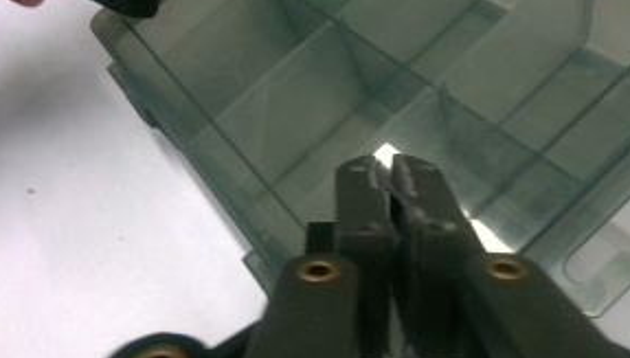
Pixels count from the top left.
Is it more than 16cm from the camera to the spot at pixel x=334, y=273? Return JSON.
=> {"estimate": false}
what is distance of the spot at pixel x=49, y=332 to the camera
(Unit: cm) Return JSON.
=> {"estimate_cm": 19.9}
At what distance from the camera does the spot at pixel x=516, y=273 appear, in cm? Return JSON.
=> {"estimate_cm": 6.7}
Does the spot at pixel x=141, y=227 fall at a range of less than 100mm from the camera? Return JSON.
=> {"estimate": false}
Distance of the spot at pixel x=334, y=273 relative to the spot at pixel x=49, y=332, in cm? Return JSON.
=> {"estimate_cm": 17.7}
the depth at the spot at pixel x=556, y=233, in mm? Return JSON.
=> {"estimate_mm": 104}
